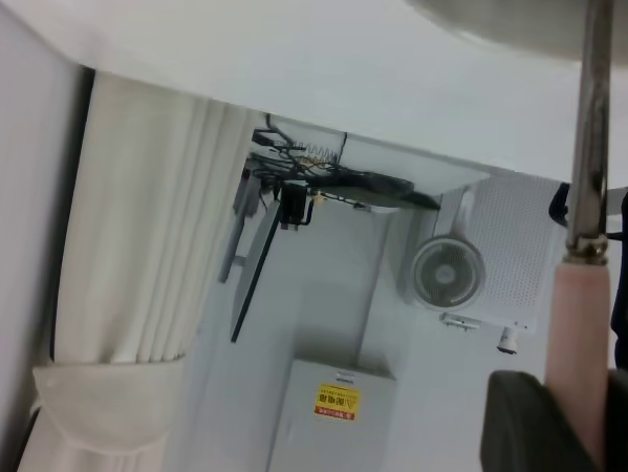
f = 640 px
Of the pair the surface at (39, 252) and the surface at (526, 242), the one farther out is the surface at (526, 242).
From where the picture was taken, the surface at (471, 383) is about 3.10m away.
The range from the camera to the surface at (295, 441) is 3.06m.
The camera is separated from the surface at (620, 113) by 0.42m.
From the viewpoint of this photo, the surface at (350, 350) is 3.20m away.
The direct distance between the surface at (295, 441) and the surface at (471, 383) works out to 0.89m.
